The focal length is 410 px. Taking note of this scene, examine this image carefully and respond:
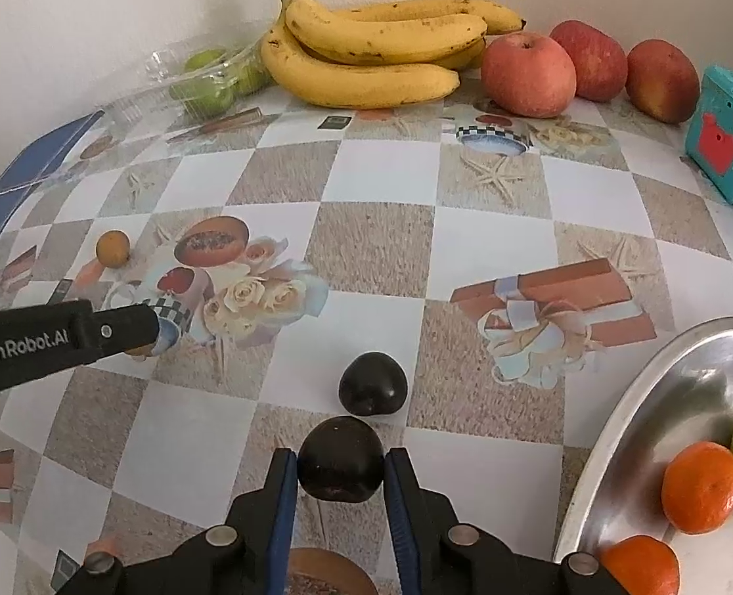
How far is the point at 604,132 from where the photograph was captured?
9.88 inches

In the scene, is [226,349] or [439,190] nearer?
[226,349]

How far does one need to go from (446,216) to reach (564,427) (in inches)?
4.85

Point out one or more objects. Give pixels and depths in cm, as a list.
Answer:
- steel plate [666, 366]: 12.0 cm
- dark plum [339, 467]: 11.2 cm

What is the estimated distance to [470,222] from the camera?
0.686 ft

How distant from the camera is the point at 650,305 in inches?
6.59

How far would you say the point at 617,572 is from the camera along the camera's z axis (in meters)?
0.090

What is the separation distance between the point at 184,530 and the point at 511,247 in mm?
205

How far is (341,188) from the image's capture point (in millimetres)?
236

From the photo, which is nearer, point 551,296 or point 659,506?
point 659,506

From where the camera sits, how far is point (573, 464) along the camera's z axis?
0.135m

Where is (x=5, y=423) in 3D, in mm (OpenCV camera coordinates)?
(-242, 75, 179)

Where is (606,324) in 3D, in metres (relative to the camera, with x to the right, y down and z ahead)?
(0.113, 0.009, 0.166)

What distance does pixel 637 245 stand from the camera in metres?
0.188

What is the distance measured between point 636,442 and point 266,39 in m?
0.377

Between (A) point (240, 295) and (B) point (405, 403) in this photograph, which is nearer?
(B) point (405, 403)

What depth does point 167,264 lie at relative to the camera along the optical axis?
0.747ft

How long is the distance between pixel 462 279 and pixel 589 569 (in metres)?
0.145
